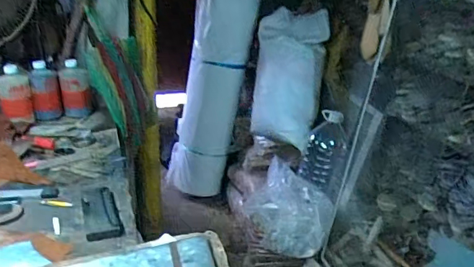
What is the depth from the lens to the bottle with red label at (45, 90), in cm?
115.9
